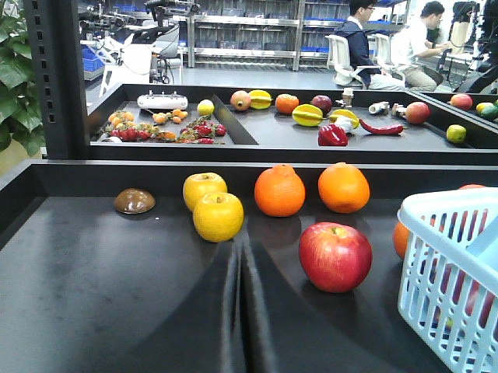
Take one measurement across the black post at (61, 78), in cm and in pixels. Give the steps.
Real size ~ 8.2 cm
Edge pixels: (37, 81), (82, 77)
Apparent size = sqrt((82 - 37)**2 + (81 - 77)**2) = 45 px
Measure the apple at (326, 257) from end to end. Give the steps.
Real size ~ 9.3 cm
Edge pixels: (299, 257), (371, 257)
Apparent size = 371 - 299 = 72 px
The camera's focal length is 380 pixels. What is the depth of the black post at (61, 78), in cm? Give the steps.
Depth = focal length * real size / apparent size = 380 * 8.2 / 45 = 69.2 cm
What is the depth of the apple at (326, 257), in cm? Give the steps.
Depth = focal length * real size / apparent size = 380 * 9.3 / 72 = 49.1 cm
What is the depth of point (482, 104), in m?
1.53
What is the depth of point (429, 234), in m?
0.41
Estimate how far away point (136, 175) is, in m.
0.75
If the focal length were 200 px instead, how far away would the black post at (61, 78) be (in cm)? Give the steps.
Depth = focal length * real size / apparent size = 200 * 8.2 / 45 = 36.4 cm
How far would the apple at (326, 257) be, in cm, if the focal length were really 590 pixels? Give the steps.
Depth = focal length * real size / apparent size = 590 * 9.3 / 72 = 76.2 cm
